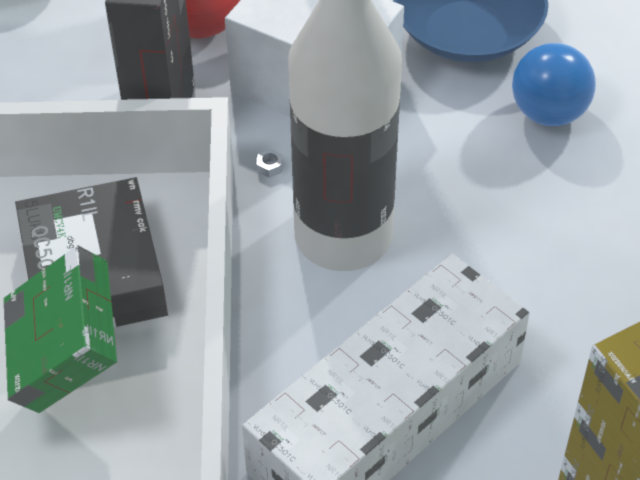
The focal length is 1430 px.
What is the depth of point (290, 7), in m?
1.134
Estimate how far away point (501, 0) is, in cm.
124.7
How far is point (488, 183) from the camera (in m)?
1.130
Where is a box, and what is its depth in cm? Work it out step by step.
Pixel: (391, 382)
Opposite edges: (345, 340), (429, 443)
Span in the image = sqrt((429 - 345)^2 + (443 - 340)^2) = 133 px
Physical span: about 9.3 cm
Distance from the camera = focal length * physical span / span in the image = 1430 * 9.3 / 133 = 100.0 cm
